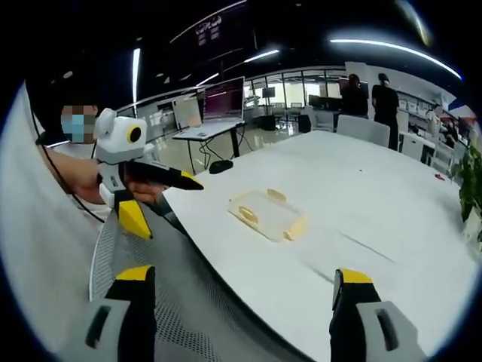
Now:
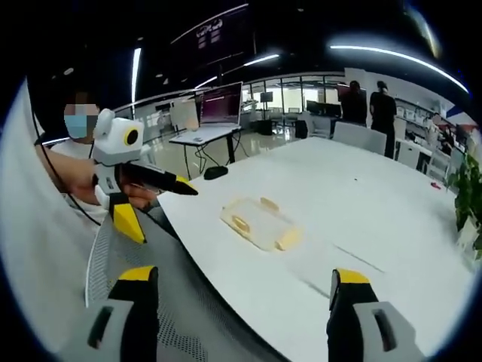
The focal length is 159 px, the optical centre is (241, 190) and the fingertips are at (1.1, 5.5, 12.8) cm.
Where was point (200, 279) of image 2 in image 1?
[210, 273]
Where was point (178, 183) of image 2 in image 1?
[184, 178]
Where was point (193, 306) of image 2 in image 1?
[201, 302]
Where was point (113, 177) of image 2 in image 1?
[117, 175]
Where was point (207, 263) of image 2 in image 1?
[216, 257]
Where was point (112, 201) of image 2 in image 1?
[117, 198]
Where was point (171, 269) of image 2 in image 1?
[178, 265]
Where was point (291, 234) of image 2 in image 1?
[299, 224]
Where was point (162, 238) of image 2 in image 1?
[169, 234]
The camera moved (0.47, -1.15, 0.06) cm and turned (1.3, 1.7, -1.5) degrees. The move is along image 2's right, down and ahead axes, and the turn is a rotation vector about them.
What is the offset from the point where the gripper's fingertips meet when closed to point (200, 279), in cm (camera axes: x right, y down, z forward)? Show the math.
In image 1: (210, 273)
Lens distortion: too large to triangulate
Depth ≈ 27.3 cm
Right of the camera ≈ -8.1 cm
Down from the camera ≈ 17.6 cm
Offset = (right, down, depth) - fingertips = (-8.1, 17.6, 27.3) - (1.1, 5.5, 12.8) = (-9.2, 12.1, 14.5) cm
Is that point where the fingertips would close? no
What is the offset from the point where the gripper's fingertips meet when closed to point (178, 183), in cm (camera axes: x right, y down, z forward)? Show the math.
In image 1: (184, 178)
Lens distortion: small
Corrected for the turn = (184, 178) rotated by (-1.3, -1.7, 1.5) degrees = (179, 180)
Disparity in y = 180 - 183 = -3 px, too small to triangulate
Depth ≈ 25.2 cm
Right of the camera ≈ -10.5 cm
Down from the camera ≈ -1.2 cm
Offset = (right, down, depth) - fingertips = (-10.5, -1.2, 25.2) - (1.1, 5.5, 12.8) = (-11.6, -6.7, 12.4) cm
Is that point where the fingertips would close? no
